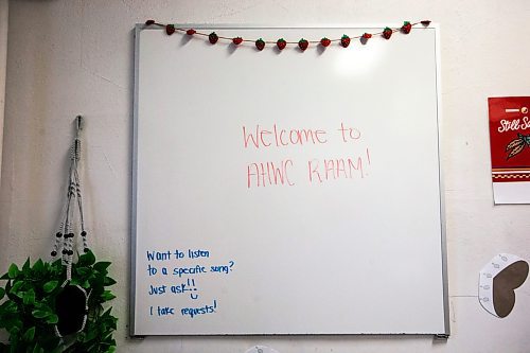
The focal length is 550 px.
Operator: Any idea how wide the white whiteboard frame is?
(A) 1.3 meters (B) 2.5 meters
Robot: (A)
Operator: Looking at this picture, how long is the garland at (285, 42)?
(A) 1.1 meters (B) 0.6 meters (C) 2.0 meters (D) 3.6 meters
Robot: (A)
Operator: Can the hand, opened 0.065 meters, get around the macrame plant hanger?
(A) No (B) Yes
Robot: (A)
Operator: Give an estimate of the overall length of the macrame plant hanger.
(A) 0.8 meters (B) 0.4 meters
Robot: (A)
